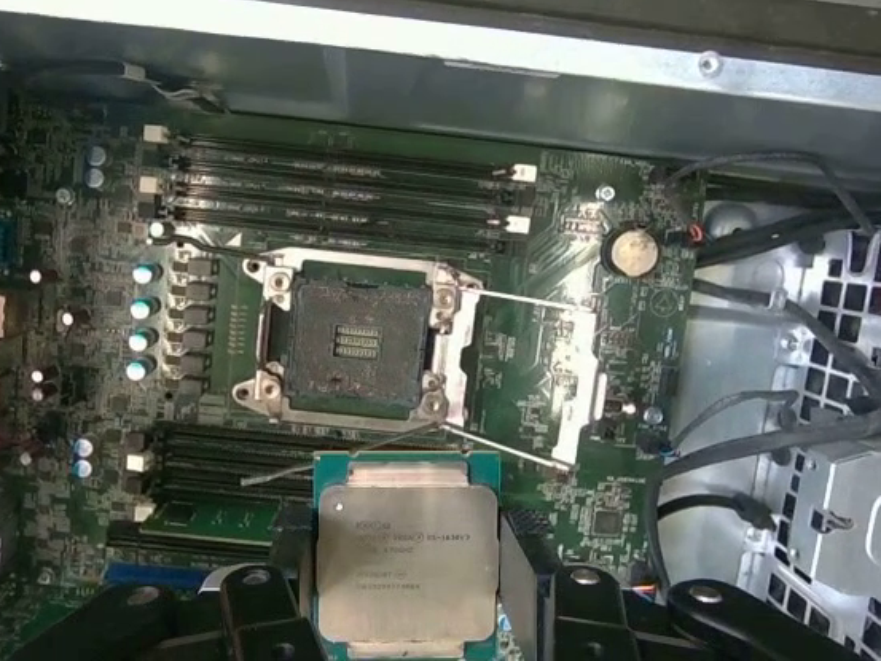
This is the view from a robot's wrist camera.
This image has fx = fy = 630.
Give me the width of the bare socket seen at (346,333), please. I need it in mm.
87 mm
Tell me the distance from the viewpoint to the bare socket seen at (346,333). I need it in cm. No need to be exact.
27 cm
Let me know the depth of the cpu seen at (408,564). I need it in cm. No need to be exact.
15 cm
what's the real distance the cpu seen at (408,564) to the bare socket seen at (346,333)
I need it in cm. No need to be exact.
13 cm
